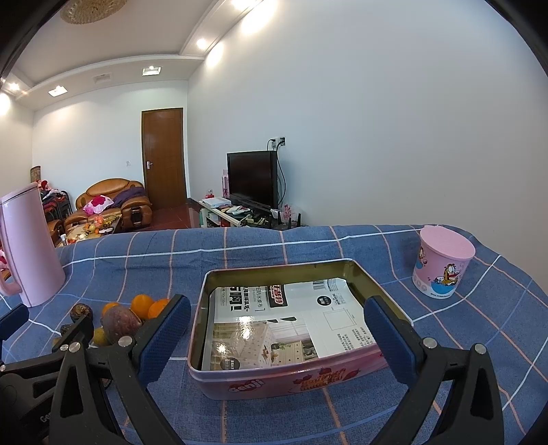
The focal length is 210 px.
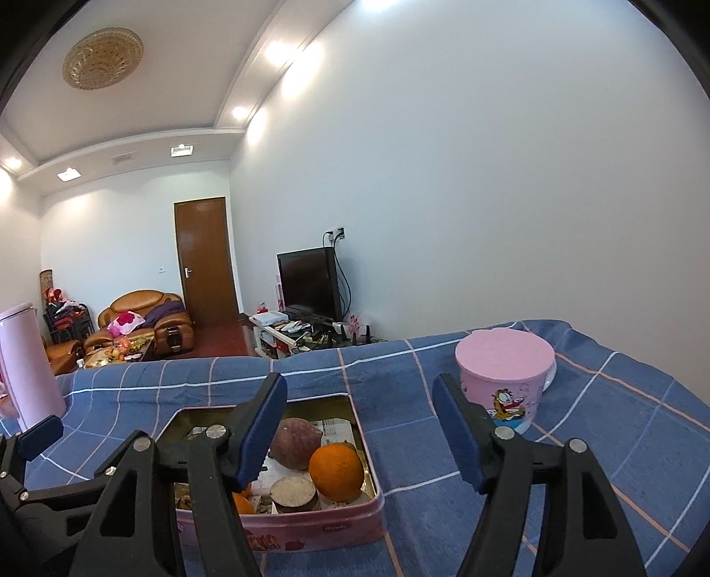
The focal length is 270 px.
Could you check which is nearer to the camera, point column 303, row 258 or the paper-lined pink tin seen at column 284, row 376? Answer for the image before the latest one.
the paper-lined pink tin seen at column 284, row 376

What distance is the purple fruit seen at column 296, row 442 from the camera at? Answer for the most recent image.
about 20.6 centimeters

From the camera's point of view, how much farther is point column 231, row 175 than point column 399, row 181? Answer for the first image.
about 110.1 centimeters

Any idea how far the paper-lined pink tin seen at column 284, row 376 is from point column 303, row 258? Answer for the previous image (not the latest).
about 19.9 centimeters

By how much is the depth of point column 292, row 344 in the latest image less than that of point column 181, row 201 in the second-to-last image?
245.7 centimeters

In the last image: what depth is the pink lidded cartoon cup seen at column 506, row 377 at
about 19.7 centimeters

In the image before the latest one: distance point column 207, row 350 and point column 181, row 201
about 437.9 centimeters

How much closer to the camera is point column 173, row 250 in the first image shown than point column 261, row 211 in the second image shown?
246.2 centimeters

